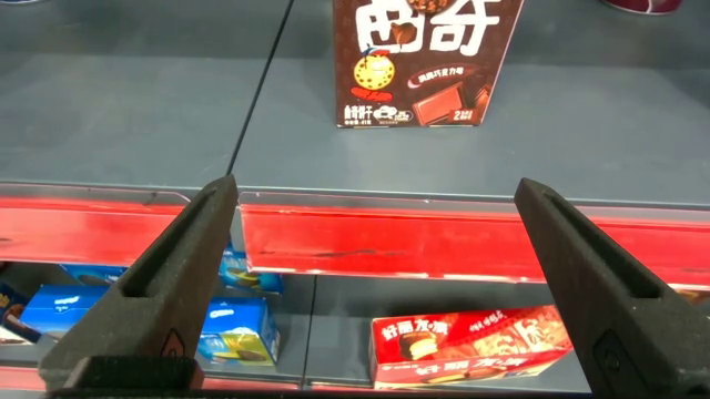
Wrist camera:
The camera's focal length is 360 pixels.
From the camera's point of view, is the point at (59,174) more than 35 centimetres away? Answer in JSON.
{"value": false}
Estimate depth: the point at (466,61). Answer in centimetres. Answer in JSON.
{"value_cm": 19.4}
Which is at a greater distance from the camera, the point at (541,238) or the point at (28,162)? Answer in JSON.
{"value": "point at (28,162)"}
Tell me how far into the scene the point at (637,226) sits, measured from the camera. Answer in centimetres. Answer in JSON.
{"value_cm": 19.3}
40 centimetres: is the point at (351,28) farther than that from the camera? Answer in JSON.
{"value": false}
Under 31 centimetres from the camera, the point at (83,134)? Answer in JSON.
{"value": true}
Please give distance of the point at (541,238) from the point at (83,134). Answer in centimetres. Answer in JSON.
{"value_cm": 26.7}
